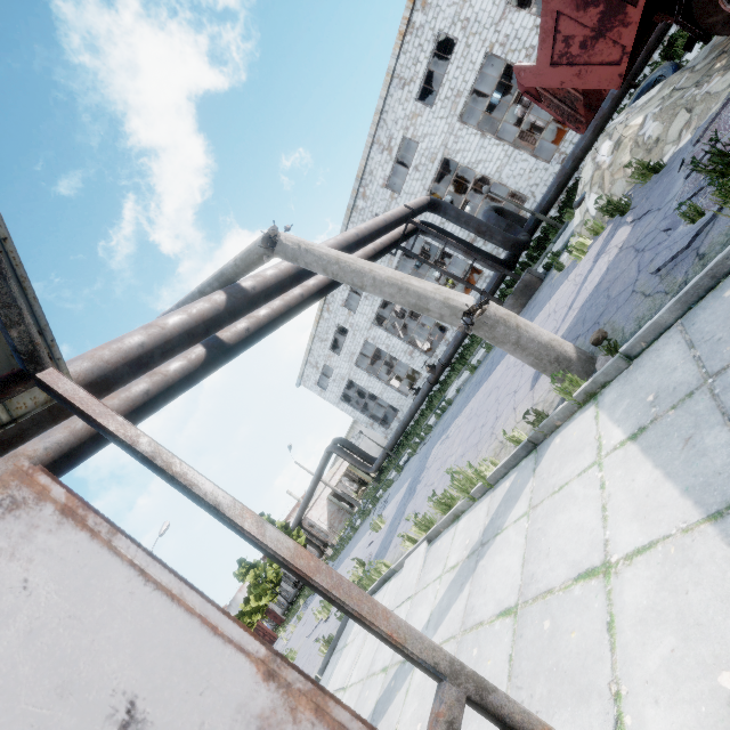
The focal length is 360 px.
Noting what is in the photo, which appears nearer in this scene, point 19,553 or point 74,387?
point 19,553

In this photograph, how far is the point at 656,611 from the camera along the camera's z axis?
6.20 ft

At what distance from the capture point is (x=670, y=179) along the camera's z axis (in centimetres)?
552

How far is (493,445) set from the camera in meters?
6.32

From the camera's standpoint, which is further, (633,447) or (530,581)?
(530,581)

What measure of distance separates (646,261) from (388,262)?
2062 cm

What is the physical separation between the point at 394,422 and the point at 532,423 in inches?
1080

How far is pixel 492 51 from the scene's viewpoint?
55.4 feet

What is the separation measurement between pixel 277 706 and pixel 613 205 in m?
8.65

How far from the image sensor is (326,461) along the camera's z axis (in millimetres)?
31531

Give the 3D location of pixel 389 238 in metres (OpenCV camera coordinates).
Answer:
(0.84, -4.31, 12.48)

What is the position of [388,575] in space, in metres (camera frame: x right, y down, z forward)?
(0.50, 4.48, 7.77)

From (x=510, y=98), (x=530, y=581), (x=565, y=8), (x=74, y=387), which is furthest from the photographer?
(x=510, y=98)

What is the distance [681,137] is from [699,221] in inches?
147

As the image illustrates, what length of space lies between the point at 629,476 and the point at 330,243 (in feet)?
24.6

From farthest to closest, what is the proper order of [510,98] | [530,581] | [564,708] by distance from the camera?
[510,98]
[530,581]
[564,708]

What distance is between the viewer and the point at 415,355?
89.1 ft

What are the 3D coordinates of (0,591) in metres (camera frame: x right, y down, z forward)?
(-0.64, 0.40, 0.64)

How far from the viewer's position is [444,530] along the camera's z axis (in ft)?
20.1

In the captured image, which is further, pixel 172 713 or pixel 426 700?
pixel 426 700

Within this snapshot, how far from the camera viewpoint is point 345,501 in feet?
203

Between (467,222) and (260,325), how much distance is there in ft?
34.0

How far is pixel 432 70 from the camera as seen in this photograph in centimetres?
2338
